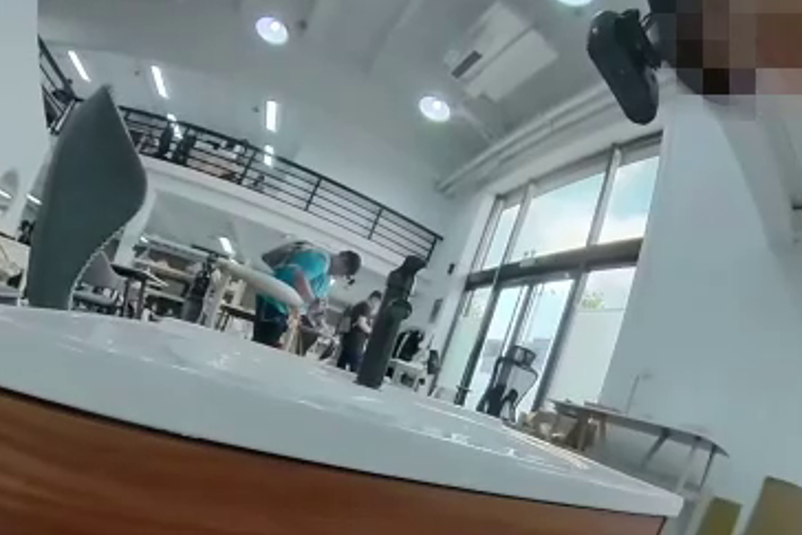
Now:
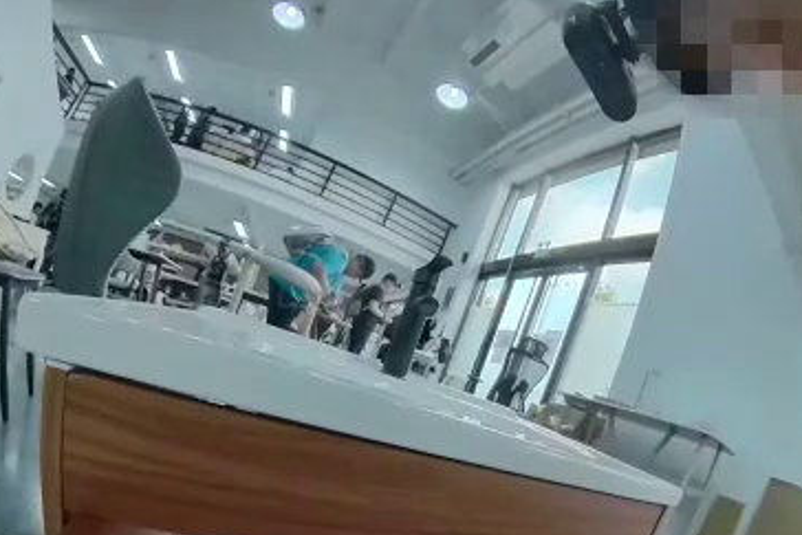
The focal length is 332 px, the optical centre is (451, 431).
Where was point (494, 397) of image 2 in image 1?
[484, 407]
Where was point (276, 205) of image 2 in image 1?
[262, 221]
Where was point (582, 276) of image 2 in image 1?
[568, 283]
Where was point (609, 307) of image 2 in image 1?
[596, 313]
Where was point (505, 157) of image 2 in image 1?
[489, 168]
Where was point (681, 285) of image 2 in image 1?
[670, 288]
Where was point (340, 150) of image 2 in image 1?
[325, 165]
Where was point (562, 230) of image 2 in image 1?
[547, 238]
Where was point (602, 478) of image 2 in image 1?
[597, 493]
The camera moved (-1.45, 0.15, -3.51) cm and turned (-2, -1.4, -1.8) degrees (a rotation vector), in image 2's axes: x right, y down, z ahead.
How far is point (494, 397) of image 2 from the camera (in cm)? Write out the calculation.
Match in image 1: (484, 407)
Lens distortion: small
Corrected for the turn = (484, 407) rotated by (2, 1.4, 1.8) degrees = (493, 396)
Parallax in x = 493 - 494 = -1 px, too small to triangulate
Estimated depth ~ 300.1 cm
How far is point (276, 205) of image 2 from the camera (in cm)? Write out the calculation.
Match in image 1: (262, 221)
Lens distortion: too large to triangulate
Estimated depth ~ 436.6 cm
